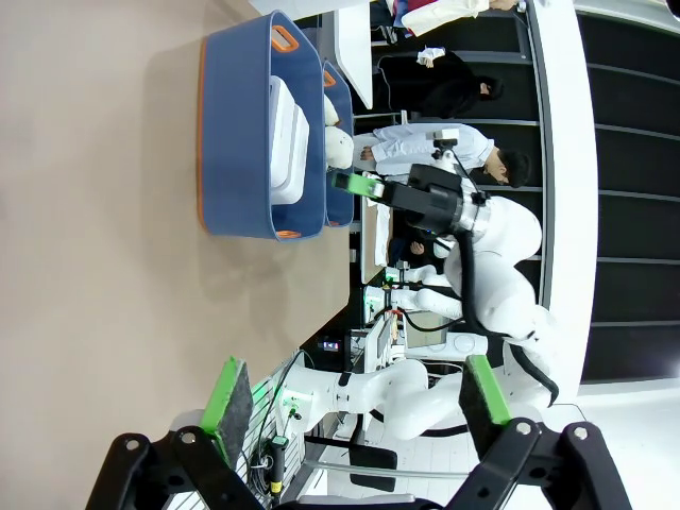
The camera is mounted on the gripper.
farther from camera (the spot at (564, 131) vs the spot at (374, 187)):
spot at (564, 131)
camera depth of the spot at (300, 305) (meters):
0.75
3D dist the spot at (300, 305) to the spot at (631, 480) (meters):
3.71
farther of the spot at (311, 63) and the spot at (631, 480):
spot at (631, 480)
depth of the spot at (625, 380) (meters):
3.93
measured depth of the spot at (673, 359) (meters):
3.67
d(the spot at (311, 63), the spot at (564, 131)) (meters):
4.55
